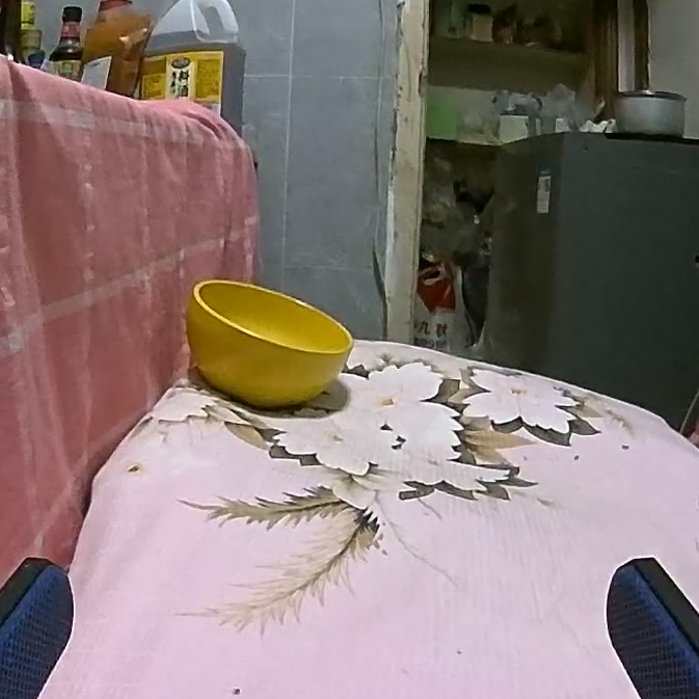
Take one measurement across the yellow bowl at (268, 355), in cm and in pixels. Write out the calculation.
Real span ≈ 12.7 cm
Edge pixels: (185, 319), (338, 376)
Span in the image = √((338 - 185)² + (376 - 319)²) = 163 px
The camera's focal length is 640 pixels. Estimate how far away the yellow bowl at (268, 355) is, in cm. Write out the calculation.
Distance from the camera = focal length · real span / span in the image = 640 · 12.7 / 163 = 49.9 cm
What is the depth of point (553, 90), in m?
2.071
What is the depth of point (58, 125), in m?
0.294
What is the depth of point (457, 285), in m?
1.880
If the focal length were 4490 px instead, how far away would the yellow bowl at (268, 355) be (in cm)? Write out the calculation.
Distance from the camera = focal length · real span / span in the image = 4490 · 12.7 / 163 = 349.8 cm
